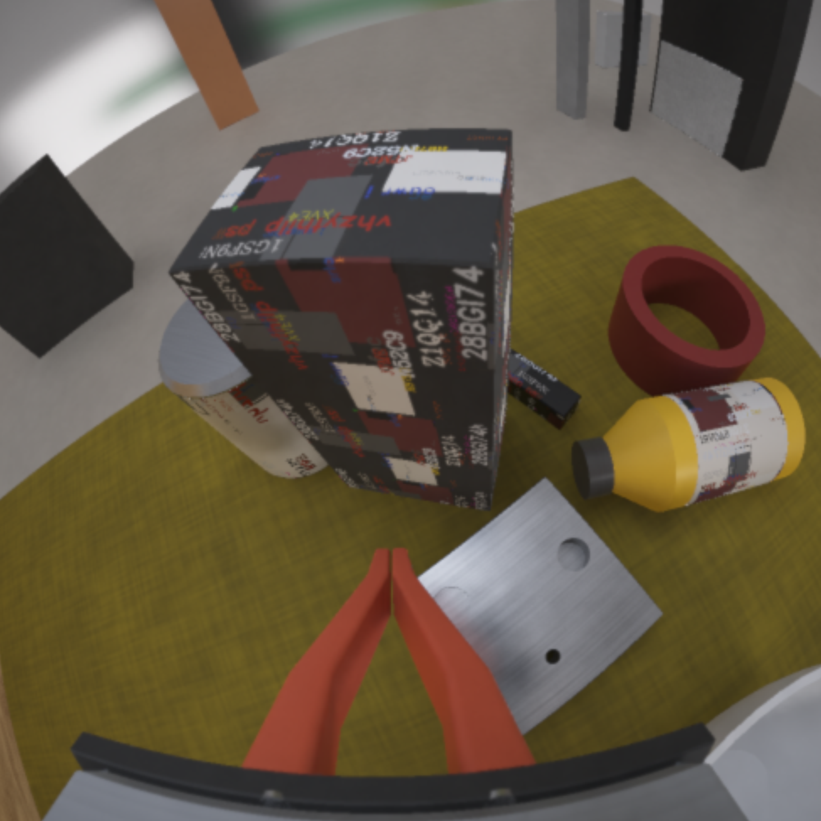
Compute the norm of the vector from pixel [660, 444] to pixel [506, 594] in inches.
4.0 inches
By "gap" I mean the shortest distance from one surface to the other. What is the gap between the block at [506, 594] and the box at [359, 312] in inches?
0.3 inches
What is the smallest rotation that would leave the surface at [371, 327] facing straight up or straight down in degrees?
90°
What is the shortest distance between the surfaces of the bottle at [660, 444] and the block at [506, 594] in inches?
0.3 inches
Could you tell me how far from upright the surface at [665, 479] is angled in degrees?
36°
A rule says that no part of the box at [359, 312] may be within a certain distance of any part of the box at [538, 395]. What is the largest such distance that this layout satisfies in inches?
0.5 inches
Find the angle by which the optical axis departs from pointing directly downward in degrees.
30°
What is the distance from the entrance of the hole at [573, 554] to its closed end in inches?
0.5 inches
